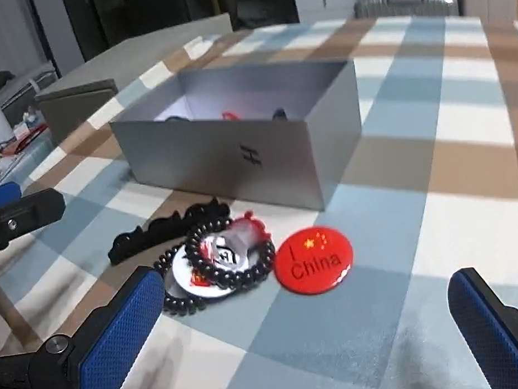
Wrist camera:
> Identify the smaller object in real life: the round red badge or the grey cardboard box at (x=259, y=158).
round red badge
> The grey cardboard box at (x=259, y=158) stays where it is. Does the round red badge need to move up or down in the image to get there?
up
